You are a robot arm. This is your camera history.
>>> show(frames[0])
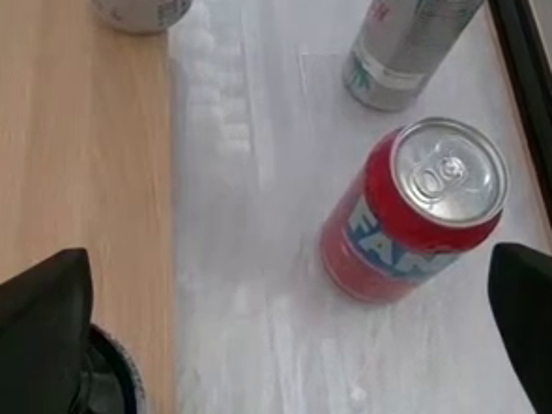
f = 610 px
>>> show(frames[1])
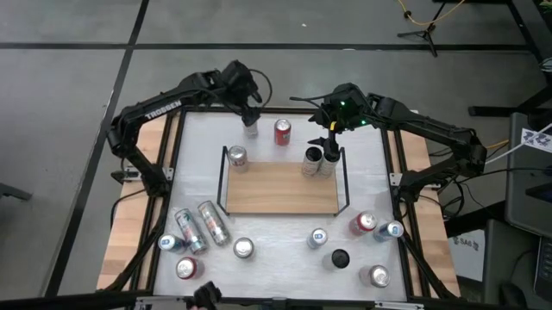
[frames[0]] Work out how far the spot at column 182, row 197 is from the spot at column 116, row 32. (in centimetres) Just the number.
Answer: 11.0
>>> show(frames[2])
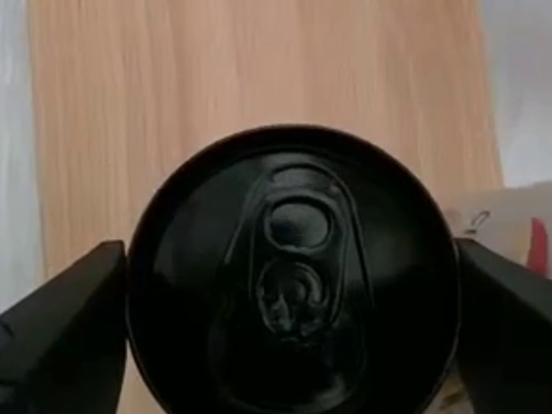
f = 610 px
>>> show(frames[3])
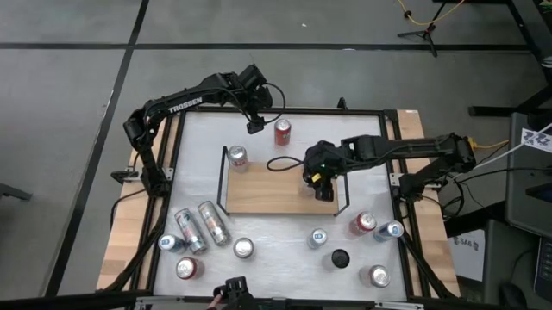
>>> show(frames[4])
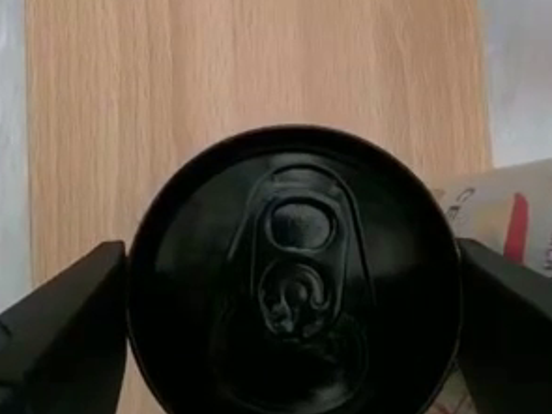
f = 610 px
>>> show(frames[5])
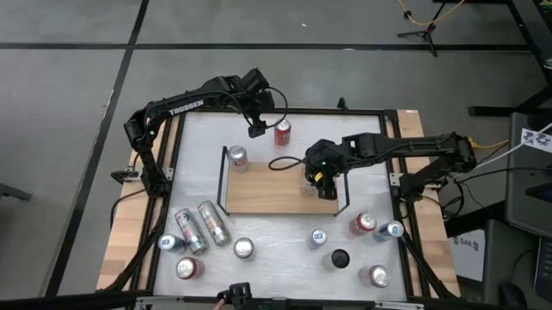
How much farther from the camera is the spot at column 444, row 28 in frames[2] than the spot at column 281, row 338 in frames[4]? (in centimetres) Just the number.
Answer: 17.0
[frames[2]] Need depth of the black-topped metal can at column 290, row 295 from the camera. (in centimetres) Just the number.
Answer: 9.8
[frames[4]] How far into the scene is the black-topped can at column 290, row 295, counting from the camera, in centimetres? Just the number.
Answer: 9.8
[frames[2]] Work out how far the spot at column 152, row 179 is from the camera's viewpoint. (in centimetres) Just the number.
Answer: 25.0
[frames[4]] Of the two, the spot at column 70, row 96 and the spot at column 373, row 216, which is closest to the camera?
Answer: spot at column 373, row 216
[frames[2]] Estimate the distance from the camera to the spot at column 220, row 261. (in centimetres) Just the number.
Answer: 9.9
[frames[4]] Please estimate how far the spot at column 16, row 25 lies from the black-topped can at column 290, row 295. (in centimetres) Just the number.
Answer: 25.1
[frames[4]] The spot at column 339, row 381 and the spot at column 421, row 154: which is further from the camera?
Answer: spot at column 421, row 154
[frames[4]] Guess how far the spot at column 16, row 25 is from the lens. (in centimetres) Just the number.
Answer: 28.6
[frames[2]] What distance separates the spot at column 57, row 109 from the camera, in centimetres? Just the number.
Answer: 24.7
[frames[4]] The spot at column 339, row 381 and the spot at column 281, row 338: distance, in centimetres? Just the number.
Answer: 1.2
